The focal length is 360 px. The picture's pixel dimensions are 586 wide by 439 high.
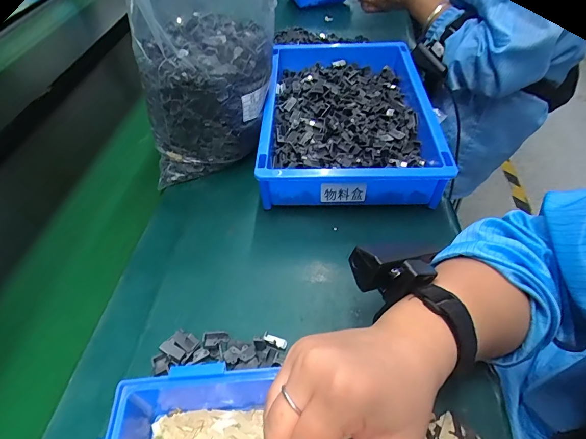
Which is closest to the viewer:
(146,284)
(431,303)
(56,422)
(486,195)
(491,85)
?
(431,303)

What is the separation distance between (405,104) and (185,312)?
1.305ft

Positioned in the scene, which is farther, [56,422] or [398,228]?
[398,228]

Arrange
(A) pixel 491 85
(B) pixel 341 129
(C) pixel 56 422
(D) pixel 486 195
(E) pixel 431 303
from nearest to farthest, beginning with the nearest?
(E) pixel 431 303 < (C) pixel 56 422 < (B) pixel 341 129 < (A) pixel 491 85 < (D) pixel 486 195

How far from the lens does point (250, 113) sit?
0.418 metres

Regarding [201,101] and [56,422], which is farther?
[201,101]

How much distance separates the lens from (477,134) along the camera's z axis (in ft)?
2.421

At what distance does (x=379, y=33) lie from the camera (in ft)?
2.544

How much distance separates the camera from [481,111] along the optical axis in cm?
69.9

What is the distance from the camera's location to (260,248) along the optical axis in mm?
396

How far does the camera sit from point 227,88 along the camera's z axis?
38.1cm

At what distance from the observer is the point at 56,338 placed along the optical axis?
1.142ft

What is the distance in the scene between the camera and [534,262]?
28.6cm

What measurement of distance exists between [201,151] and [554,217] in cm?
36.7

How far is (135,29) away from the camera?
0.374 m

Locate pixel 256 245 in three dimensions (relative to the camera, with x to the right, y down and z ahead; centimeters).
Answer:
(-4.1, 2.9, 39.8)

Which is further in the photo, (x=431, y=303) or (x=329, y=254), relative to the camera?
(x=329, y=254)

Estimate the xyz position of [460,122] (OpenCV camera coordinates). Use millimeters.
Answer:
(343, -199, 736)

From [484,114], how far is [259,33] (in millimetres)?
486

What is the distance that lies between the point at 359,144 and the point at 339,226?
0.351 feet

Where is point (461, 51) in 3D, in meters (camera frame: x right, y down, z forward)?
(0.269, -0.269, 0.574)

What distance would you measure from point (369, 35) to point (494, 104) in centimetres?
32.7

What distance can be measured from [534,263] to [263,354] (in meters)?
0.233
